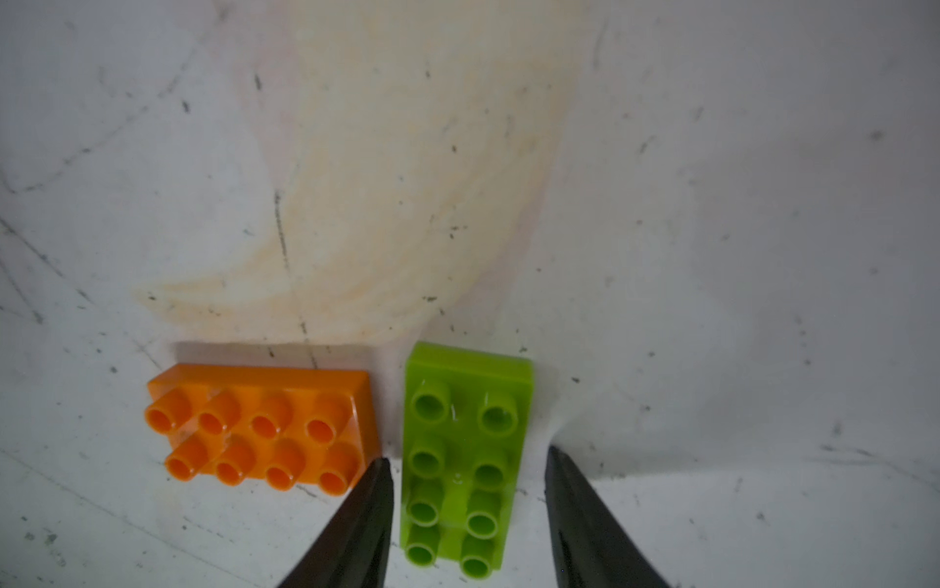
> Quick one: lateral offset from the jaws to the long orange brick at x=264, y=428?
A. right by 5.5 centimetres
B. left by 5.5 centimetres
B.
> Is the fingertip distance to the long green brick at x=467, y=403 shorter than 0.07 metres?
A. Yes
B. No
A.
